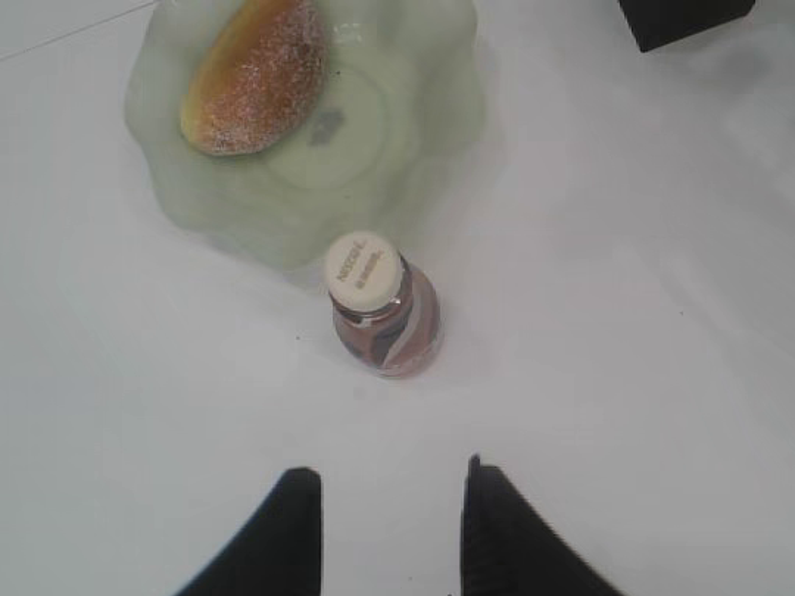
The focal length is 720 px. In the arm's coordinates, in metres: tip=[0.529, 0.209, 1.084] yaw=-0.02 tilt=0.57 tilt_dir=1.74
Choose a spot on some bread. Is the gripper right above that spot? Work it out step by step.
Bread: at (256, 84)
Going straight down, the gripper lands at: (445, 481)
Offset right in the image ≈ -0.108 m
Offset up in the image ≈ 0.229 m
Image right, in the arm's axes = (cos(yaw), sin(yaw)) = (cos(-0.02), sin(-0.02)) = (1.000, -0.020)
Image up, in the arm's axes = (-sin(yaw), cos(yaw)) = (0.020, 1.000)
Move = offset right × image right + offset up × image up = -0.108 × (1.000, -0.020) + 0.229 × (0.020, 1.000) = (-0.103, 0.231) m
New position = tip + move = (0.529, 0.209) + (-0.103, 0.231) = (0.426, 0.440) m
Distance to move = √((-0.103)² + 0.231²) = 0.253 m
Lined up (within 0.02 m)? 0.253 ≥ 0.02, so no
